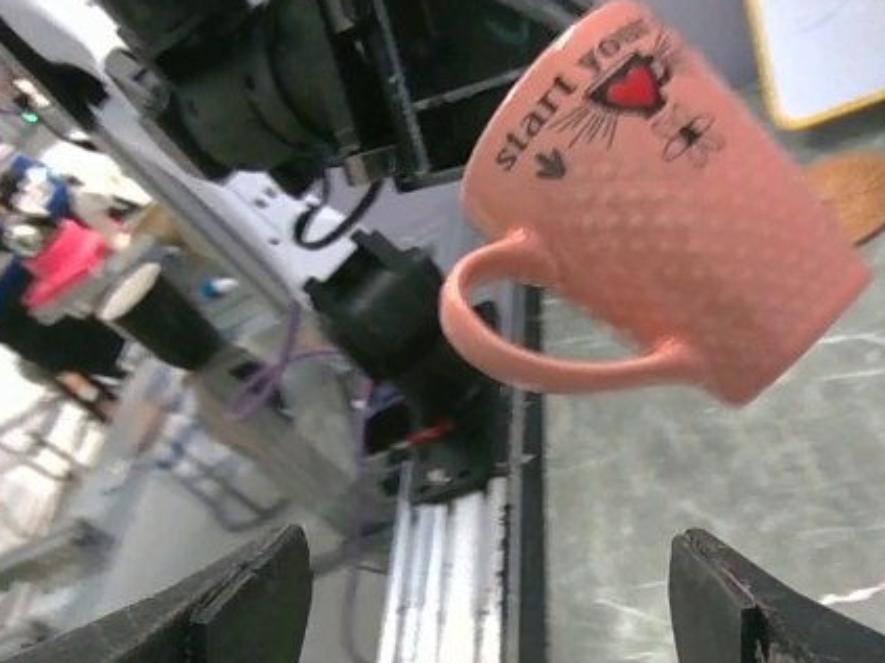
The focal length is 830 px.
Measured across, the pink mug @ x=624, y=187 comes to 88 millimeters.
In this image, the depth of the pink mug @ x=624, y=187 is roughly 184 millimeters.
